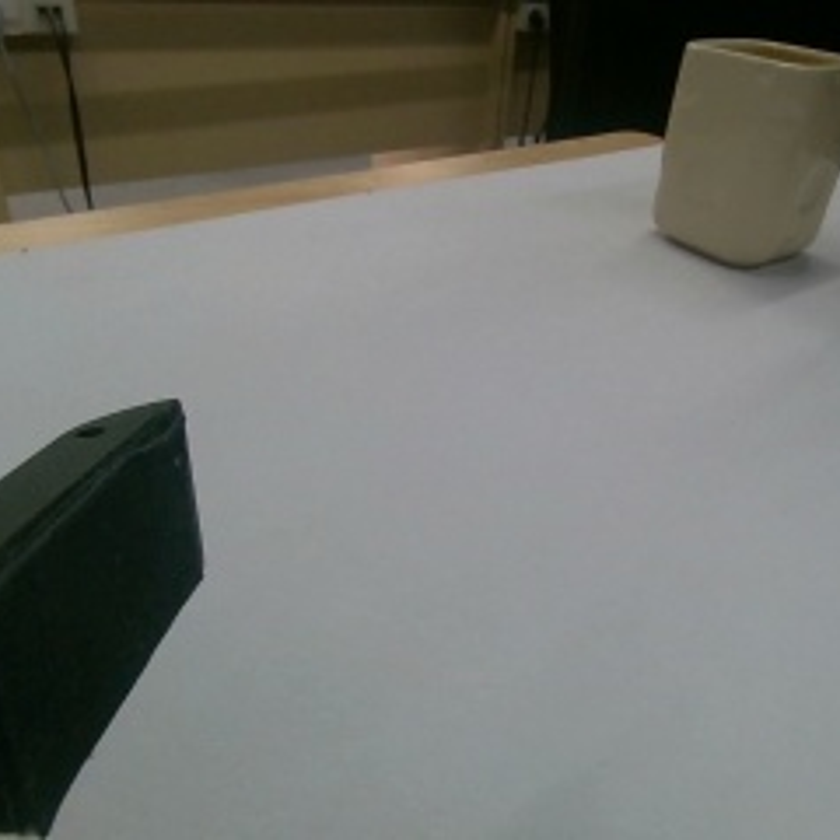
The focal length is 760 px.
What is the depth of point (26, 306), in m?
0.322
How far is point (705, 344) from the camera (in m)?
0.353
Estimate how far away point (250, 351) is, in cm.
30.9
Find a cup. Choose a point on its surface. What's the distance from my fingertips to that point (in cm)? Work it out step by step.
Where the fingertips would meet: pixel (561, 433), depth ≈ 11.2 cm
Cup: pixel (768, 96), depth ≈ 38.0 cm
Forward = object depth - fingertip depth = 38.0 - 11.2 = 26.8 cm
Right of the fingertips ≈ 12.8 cm
Down from the fingertips ≈ -16.5 cm
Total distance = √(forward² + right² + down²) = √(26.8² + 12.8² + (-16.5)²) = 34.0 cm
